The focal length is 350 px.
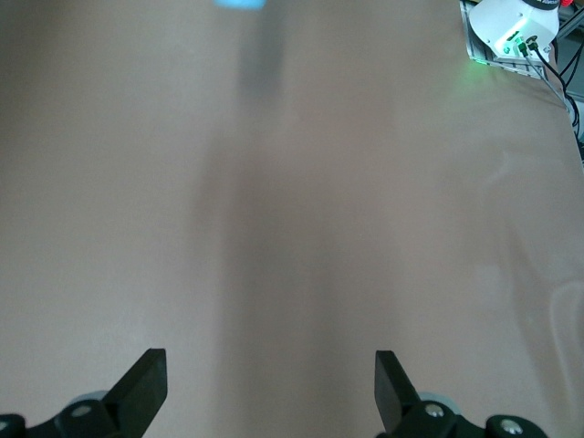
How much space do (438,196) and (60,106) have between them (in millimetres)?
635

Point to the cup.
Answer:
[242, 5]

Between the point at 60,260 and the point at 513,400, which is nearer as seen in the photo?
the point at 60,260

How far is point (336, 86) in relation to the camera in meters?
0.669

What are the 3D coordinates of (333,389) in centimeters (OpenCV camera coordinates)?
(5.4, 23.1, 48.8)

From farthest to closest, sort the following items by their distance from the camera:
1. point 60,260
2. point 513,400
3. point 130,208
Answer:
point 513,400
point 130,208
point 60,260

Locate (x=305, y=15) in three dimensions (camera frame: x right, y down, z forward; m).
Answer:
(0.021, -0.421, 0.710)

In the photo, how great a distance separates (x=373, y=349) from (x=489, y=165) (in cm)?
44.4

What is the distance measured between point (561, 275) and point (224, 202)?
0.631 m

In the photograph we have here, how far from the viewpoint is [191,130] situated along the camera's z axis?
0.562 metres

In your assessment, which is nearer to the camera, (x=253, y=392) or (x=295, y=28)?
(x=253, y=392)

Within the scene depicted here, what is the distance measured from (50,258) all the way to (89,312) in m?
0.088

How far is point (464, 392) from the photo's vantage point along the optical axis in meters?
0.532

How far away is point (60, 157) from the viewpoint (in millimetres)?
498

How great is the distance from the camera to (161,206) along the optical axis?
512mm

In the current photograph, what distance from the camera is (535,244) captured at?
0.663 metres

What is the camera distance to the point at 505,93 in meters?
0.785

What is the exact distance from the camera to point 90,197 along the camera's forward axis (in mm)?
491
